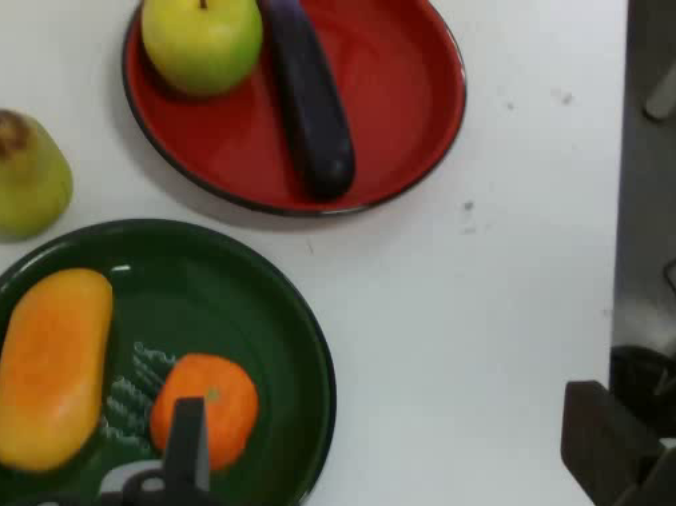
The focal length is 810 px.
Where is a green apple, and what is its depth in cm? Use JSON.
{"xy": [202, 40], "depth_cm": 53.2}
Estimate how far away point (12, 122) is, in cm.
45.2
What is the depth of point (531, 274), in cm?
56.6
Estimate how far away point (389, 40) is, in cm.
61.6
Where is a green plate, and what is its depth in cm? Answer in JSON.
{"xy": [278, 313], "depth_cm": 50.1}
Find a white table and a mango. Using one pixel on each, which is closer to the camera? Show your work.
White table: pixel (492, 269), depth: about 56.6 cm
Mango: pixel (50, 366), depth: about 43.6 cm
Compare the depths: 43.6 < 56.6
Closer: mango
